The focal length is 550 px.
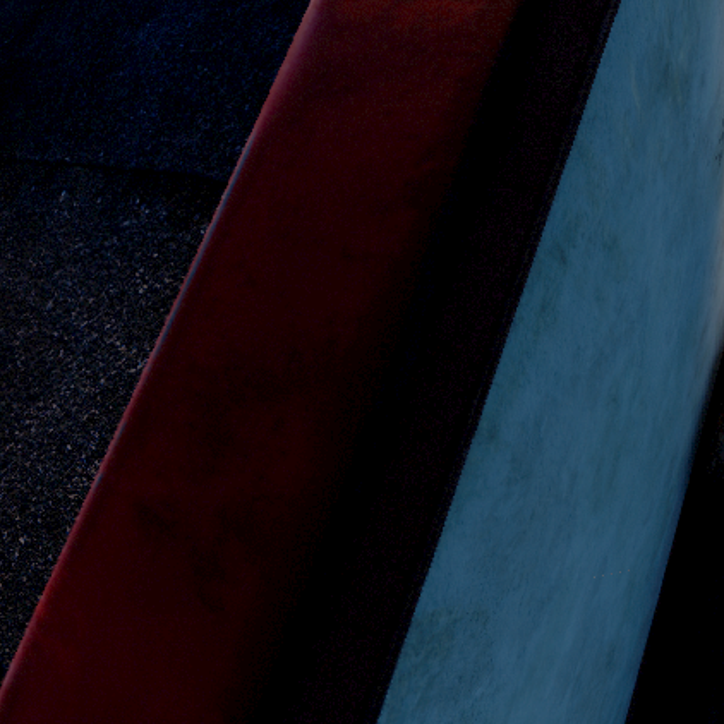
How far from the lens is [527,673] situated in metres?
1.40

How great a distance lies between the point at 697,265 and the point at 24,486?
2178mm

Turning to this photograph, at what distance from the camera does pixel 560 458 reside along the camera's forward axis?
1.21m

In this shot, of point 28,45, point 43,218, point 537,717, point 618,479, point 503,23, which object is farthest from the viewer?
point 28,45

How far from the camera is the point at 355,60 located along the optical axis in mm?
610

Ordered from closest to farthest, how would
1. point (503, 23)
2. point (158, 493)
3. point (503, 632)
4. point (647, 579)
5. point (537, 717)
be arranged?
point (503, 23) → point (158, 493) → point (503, 632) → point (537, 717) → point (647, 579)

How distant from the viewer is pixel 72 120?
55.8 inches

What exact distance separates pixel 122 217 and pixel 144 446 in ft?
2.24

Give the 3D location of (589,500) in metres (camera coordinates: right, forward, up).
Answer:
(0.59, 1.50, -0.35)

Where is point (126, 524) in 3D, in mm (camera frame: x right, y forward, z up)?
(-253, 613, -168)

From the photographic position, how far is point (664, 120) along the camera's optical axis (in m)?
1.25

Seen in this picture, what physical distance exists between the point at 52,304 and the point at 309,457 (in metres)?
0.94

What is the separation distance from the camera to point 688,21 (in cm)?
122

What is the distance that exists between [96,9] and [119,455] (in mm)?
1629

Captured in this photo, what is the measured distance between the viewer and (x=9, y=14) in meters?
2.14

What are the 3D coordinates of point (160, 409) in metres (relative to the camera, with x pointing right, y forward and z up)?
(-0.23, 0.63, -0.05)

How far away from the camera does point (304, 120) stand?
24.9 inches

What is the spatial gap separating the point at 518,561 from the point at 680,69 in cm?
119

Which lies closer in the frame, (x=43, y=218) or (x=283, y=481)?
(x=283, y=481)

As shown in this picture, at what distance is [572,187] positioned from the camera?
91 cm

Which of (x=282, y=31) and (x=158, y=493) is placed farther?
(x=282, y=31)

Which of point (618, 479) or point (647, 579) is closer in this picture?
point (618, 479)

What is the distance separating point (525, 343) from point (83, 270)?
0.91 meters
